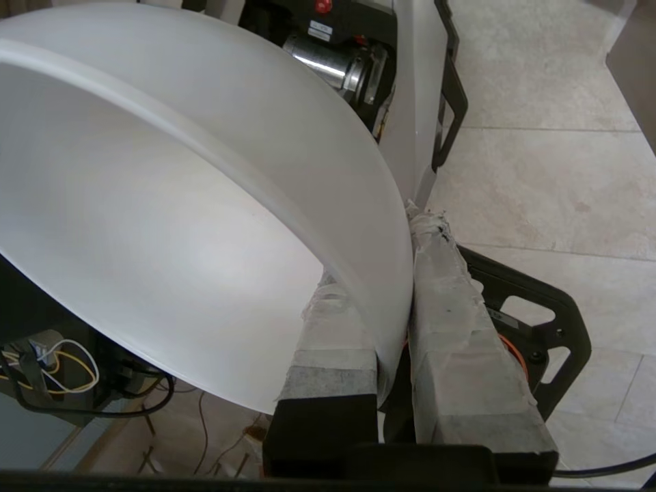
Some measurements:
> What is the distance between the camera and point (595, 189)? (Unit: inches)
Around 39.5 inches
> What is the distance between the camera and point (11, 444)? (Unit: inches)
Around 97.3 inches
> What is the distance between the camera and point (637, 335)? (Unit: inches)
Around 46.5 inches
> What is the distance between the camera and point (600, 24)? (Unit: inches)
Around 32.4 inches
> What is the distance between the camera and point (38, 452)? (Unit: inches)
Around 100.8 inches
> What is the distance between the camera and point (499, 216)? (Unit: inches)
Around 44.6 inches
